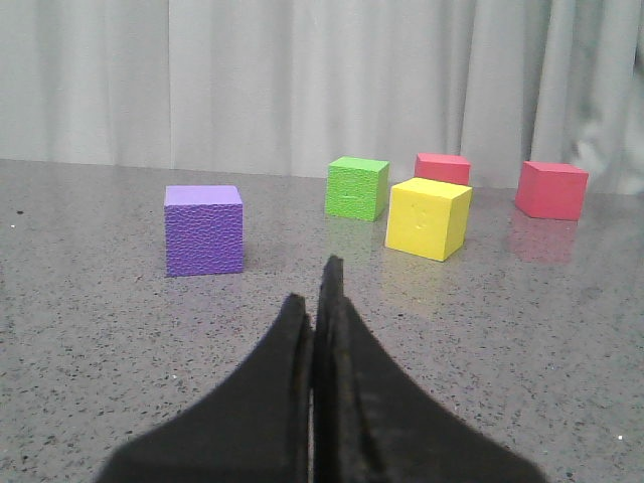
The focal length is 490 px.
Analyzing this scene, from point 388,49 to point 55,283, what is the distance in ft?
1.77

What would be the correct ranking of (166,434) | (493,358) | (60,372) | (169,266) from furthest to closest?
(169,266), (493,358), (60,372), (166,434)

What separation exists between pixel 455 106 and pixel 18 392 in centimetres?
65.6

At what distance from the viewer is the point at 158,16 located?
27.67 inches

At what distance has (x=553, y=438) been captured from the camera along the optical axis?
0.809 ft

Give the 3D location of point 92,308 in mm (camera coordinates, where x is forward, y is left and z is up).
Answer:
(342, 159, -61)

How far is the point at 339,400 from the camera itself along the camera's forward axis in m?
0.08

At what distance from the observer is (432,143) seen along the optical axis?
755mm

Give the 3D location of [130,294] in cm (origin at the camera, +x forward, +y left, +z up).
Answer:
(36.4, 14.1, -5.5)

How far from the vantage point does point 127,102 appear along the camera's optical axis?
0.73 meters

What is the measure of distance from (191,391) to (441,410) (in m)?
0.22

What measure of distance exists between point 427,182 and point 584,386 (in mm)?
253

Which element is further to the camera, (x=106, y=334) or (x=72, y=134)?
(x=72, y=134)

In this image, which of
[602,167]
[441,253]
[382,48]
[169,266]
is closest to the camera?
[169,266]

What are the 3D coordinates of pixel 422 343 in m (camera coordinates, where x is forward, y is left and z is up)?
(0.323, -0.065, -0.081)

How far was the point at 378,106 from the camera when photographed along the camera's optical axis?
73.8cm

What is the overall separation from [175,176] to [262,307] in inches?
16.49

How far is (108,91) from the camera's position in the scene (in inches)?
28.82

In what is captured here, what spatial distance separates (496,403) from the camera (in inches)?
10.65

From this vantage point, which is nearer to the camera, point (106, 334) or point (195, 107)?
point (106, 334)

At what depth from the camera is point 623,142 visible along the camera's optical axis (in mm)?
760

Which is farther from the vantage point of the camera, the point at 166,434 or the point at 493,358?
the point at 493,358

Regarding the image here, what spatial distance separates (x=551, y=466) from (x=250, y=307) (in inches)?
8.19
